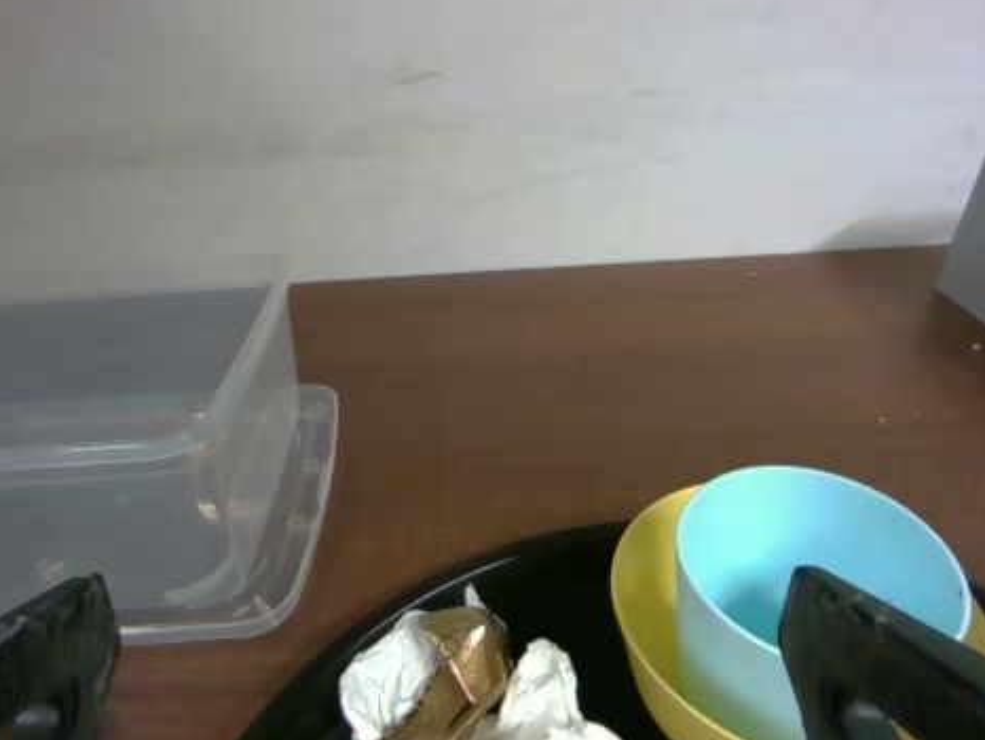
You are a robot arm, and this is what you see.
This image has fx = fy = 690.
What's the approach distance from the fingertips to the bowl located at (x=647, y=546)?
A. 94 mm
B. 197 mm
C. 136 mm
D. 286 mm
C. 136 mm

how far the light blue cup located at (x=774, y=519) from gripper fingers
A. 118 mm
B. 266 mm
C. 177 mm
C. 177 mm

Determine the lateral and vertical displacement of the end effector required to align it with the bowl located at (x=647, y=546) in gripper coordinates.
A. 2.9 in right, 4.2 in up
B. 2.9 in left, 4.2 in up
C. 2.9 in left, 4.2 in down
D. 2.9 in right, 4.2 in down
D. 2.9 in right, 4.2 in down

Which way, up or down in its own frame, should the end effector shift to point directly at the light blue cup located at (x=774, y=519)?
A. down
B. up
A. down

